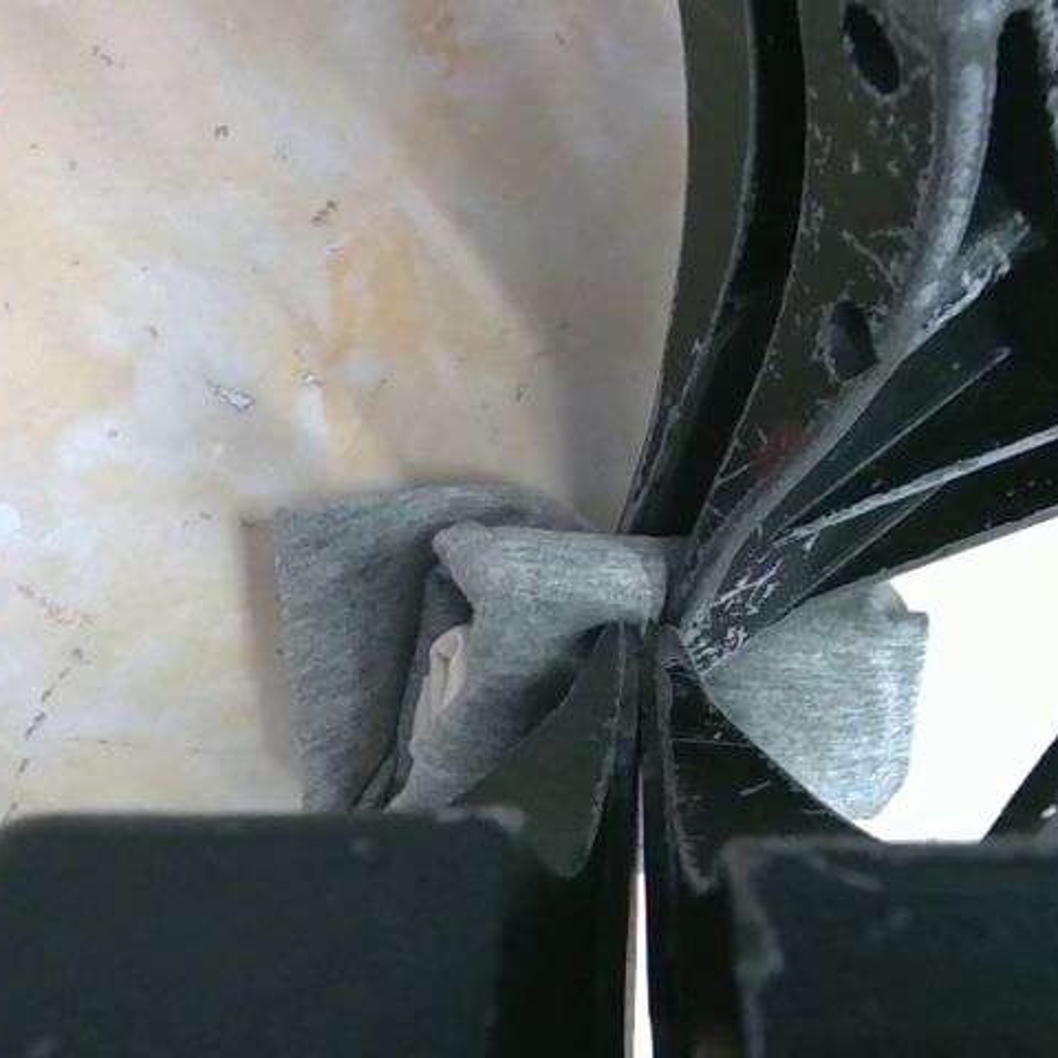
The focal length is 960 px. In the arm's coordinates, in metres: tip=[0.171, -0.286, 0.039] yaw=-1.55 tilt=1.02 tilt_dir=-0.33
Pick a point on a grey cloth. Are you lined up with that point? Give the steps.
Grey cloth: pixel (415, 563)
Going straight down, the gripper lands at: (572, 643)
Error right in the image ≈ -0.031 m
Error up in the image ≈ 0.014 m
Image right, in the arm's axes = (cos(yaw), sin(yaw)) = (cos(-1.55), sin(-1.55)) = (0.021, -1.000)
Image up, in the arm's axes = (-sin(yaw), cos(yaw)) = (1.000, 0.021)
Move = error right × image right + error up × image up = -0.031 × (0.021, -1.000) + 0.014 × (1.000, 0.021) = (0.013, 0.031) m
New position = tip + move = (0.171, -0.286) + (0.013, 0.031) = (0.184, -0.255) m
Distance to move = √(0.013² + 0.031²) = 0.034 m
Lined up (within 0.02 m)? 0.034 ≥ 0.02, so no
